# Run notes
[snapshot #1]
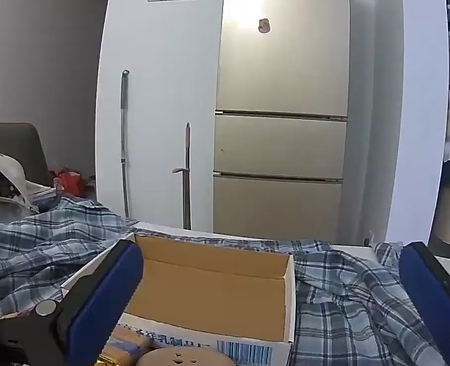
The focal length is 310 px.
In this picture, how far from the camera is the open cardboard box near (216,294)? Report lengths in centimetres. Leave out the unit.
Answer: 38
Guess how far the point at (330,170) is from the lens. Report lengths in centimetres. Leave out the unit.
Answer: 115
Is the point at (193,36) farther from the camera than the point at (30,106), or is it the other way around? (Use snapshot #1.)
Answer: point at (30,106)
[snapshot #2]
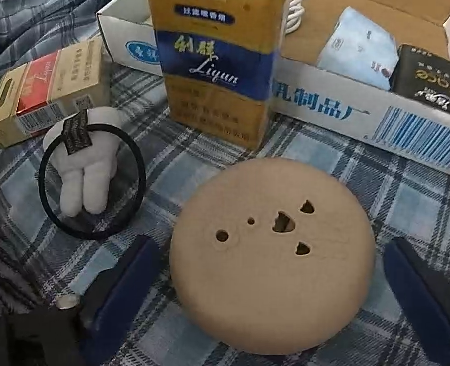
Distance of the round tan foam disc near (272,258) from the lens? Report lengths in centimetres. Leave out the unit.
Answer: 10
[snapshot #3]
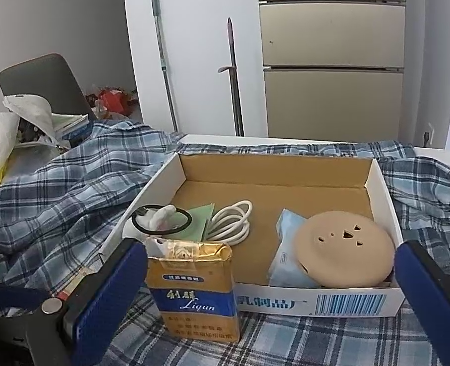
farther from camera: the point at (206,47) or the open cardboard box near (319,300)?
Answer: point at (206,47)
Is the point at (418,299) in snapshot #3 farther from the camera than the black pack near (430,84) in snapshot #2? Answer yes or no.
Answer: no
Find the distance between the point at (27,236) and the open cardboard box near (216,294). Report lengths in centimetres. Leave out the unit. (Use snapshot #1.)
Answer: 31
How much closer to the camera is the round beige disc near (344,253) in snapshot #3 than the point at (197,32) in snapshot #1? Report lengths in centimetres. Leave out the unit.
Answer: 141
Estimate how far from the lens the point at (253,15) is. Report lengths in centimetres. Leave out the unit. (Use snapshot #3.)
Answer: 140
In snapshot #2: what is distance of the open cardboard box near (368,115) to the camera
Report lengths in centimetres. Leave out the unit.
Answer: 13
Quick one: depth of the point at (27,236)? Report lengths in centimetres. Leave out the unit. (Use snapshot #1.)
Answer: 41
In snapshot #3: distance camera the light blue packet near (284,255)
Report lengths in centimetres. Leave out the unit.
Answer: 22
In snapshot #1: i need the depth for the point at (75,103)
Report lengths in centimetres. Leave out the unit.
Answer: 317
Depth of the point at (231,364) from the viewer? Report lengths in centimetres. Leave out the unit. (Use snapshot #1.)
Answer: 22
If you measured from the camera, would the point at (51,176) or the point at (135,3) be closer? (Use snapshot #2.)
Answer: point at (51,176)
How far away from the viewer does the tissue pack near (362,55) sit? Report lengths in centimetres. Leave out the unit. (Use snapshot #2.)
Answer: 14
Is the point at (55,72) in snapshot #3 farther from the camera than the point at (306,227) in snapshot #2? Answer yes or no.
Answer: yes
